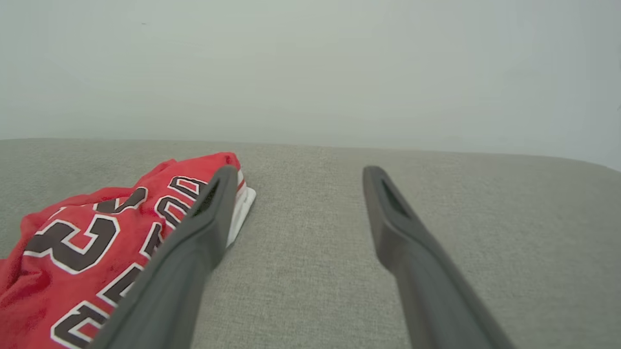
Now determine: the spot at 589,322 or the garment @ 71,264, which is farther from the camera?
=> Farther: the spot at 589,322
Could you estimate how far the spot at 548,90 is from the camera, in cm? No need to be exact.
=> Looks like 53 centimeters.
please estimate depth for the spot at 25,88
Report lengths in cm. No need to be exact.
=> Estimated at 65 centimeters.
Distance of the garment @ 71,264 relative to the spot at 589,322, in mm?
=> Best guess: 356 millimeters.
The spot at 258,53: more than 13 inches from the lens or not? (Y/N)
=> Y
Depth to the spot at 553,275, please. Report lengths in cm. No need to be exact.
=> Roughly 27 centimeters from the viewpoint.
